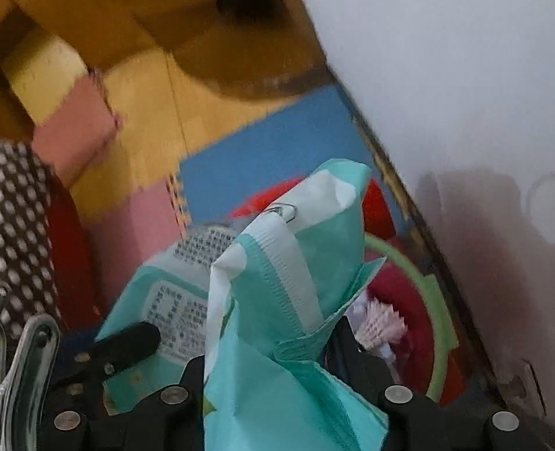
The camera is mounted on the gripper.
Roughly how much farther back than the spot at pixel (287,60) is the spot at pixel (105,16)?
A: 19.6 centimeters
B: 34.1 centimeters
A

Which is the closer of the two, the spot at pixel (123,96) or the spot at pixel (80,239)?
A: the spot at pixel (123,96)
B: the spot at pixel (80,239)
B

please estimate depth for the spot at pixel (526,356)
A: 63.6 centimeters
B: 111.1 centimeters
C: 36.4 centimeters
D: 194.0 centimeters
C

Please determine how far apart the spot at pixel (80,239) and the spot at pixel (410,101) are.
A: 100.4 centimeters
B: 159.5 centimeters
A

